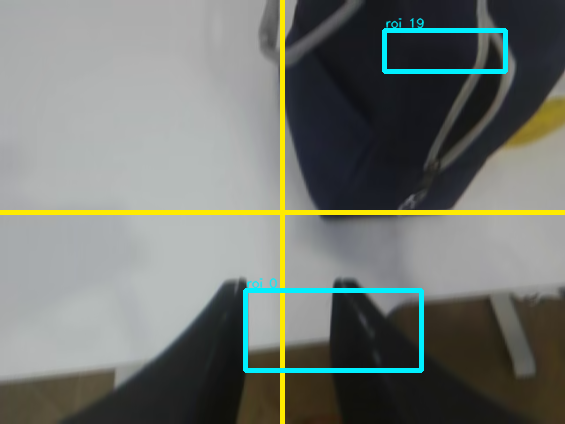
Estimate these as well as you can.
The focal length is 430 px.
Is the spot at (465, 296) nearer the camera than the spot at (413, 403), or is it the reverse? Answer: The spot at (413, 403)
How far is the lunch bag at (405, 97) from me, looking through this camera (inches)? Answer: 11.8 in
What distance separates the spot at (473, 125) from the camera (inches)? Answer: 12.4 in
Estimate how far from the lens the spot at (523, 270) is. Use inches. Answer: 16.7 in
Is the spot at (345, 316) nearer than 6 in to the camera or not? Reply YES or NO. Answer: YES
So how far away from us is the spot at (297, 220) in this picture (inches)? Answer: 16.3 in
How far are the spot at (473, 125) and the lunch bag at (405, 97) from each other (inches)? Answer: 2.3 in
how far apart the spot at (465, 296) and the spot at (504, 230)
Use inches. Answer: 3.4 in
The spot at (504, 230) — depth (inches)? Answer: 17.5 in
